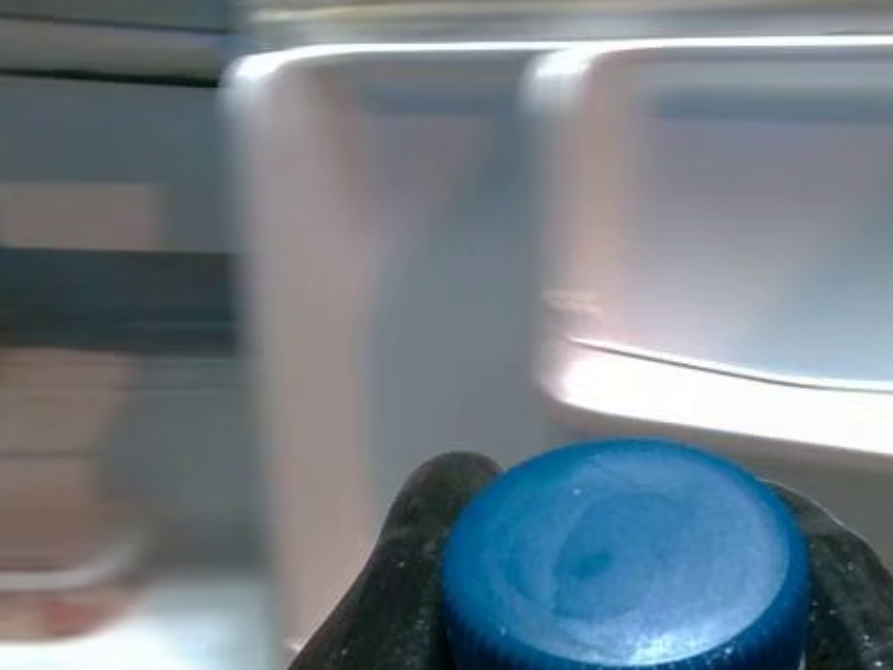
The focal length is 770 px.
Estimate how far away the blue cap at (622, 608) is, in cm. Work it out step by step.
True span ≈ 2.9 cm
Edges: (446, 608), (806, 608)
Apparent span = 806 - 446 = 360 px
Depth = focal length × true span / apparent span = 770 × 2.9 / 360 = 6.2 cm
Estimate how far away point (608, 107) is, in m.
0.30
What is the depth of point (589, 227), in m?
0.32
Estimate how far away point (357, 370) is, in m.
0.40
